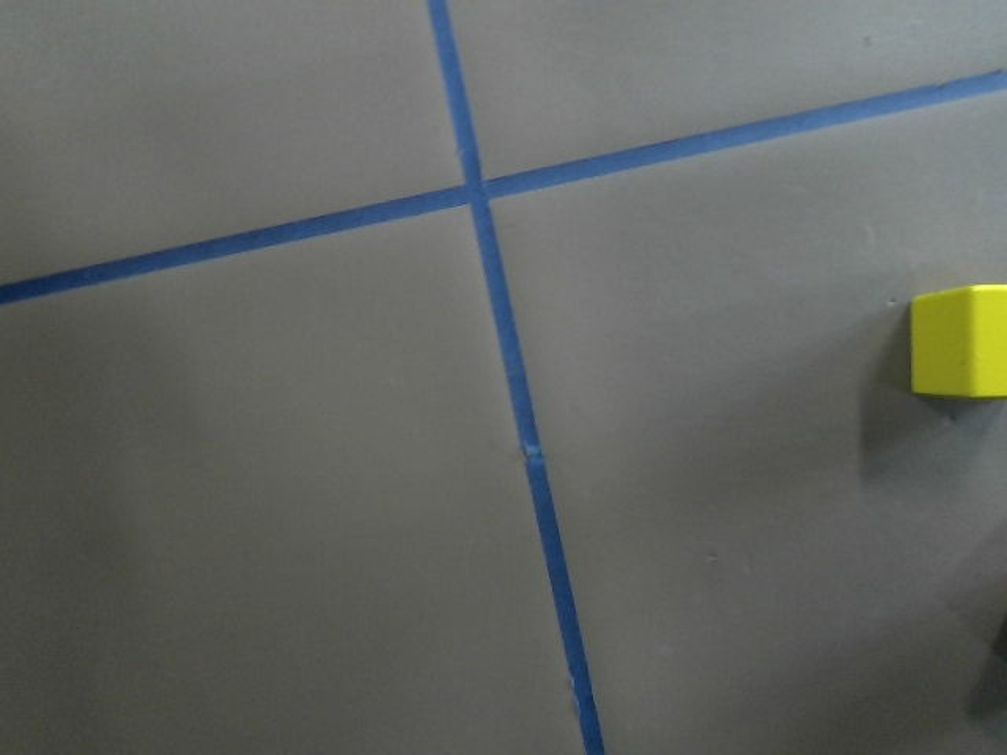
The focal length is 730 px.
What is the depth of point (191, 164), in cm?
36.6
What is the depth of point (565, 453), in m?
0.365
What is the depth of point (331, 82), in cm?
36.3
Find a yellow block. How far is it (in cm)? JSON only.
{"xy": [960, 323], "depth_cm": 31.7}
